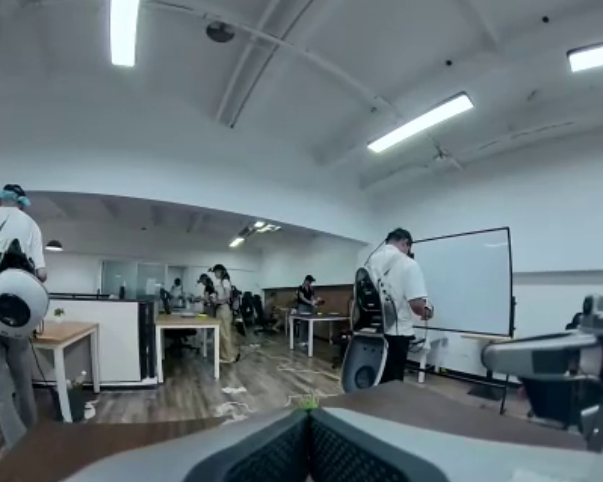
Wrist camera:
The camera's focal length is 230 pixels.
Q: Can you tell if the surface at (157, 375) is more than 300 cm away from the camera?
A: nope
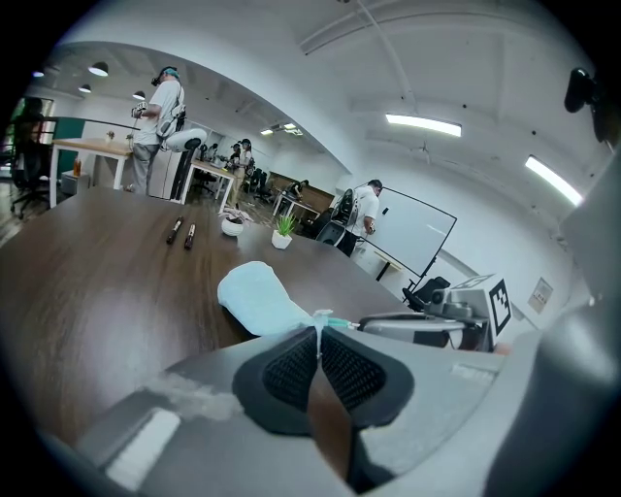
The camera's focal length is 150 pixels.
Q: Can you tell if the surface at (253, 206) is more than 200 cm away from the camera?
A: yep
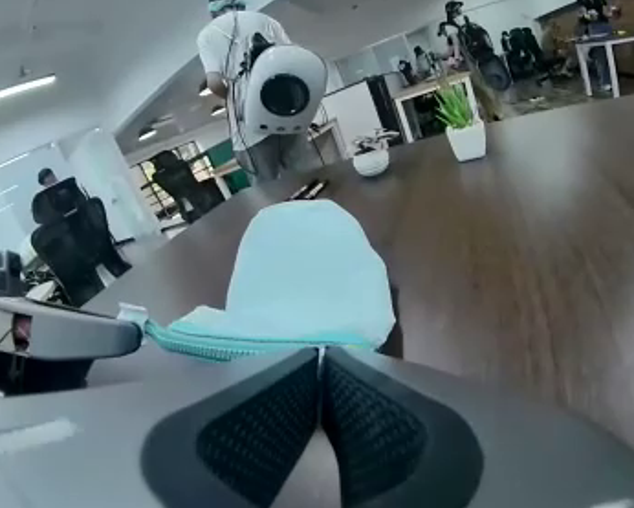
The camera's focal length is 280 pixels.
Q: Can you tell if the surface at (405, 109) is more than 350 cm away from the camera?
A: nope
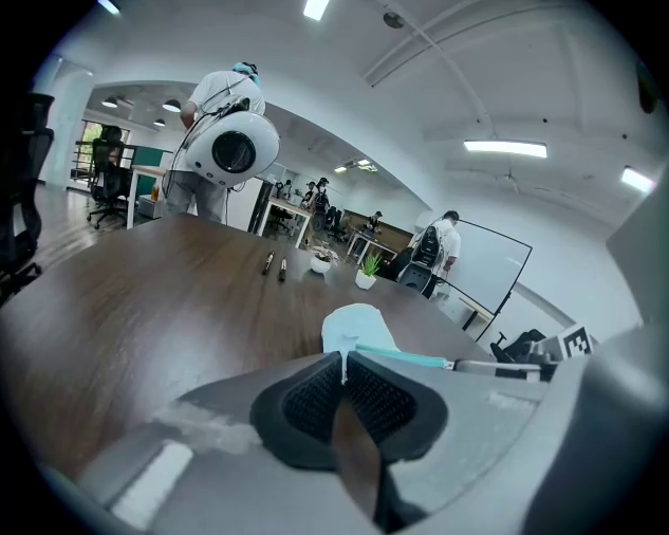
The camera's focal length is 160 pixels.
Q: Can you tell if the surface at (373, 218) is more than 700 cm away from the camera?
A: nope
